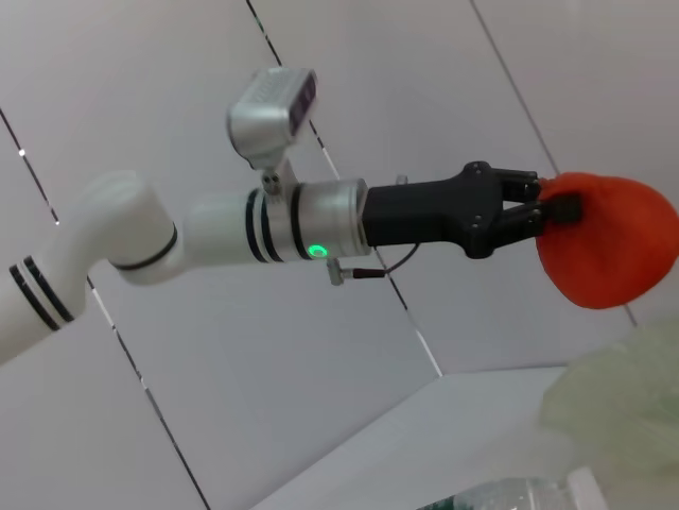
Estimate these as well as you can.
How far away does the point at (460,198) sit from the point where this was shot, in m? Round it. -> The camera is 0.45 m from the point at (460,198).
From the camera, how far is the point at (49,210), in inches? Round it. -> 34 in.
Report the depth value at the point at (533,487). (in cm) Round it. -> Maybe 44 cm.
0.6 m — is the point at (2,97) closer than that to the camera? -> no
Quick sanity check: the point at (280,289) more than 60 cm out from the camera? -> yes
